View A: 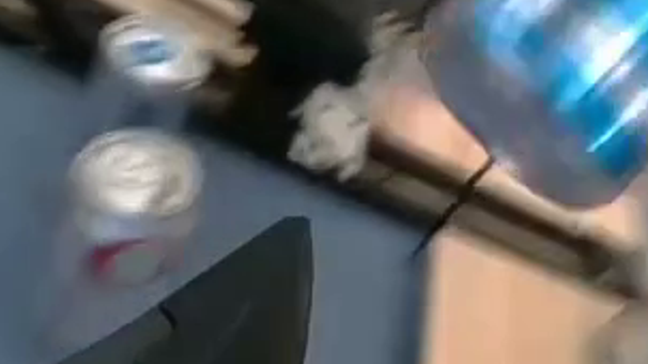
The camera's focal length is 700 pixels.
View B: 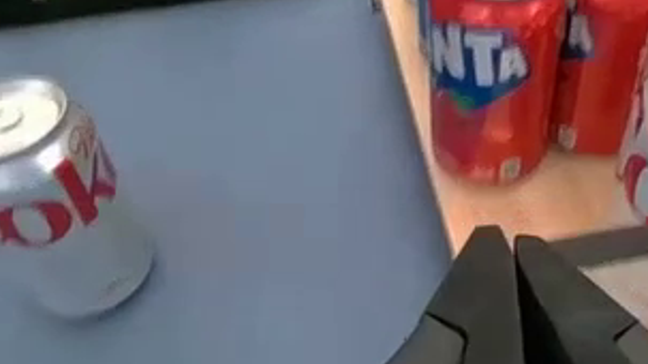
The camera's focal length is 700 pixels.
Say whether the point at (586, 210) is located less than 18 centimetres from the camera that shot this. no
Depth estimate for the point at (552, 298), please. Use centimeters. approximately 7.8 centimetres
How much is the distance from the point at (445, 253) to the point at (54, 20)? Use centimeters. approximately 40.2 centimetres
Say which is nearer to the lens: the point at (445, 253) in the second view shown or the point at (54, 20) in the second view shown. the point at (445, 253) in the second view shown
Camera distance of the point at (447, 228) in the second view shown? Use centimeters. approximately 36.4 centimetres
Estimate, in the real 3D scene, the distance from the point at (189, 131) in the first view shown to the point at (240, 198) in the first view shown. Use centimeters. approximately 6.7 centimetres
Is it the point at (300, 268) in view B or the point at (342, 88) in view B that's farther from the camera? the point at (342, 88) in view B
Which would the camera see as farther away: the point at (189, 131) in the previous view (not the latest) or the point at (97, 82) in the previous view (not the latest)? the point at (189, 131) in the previous view (not the latest)
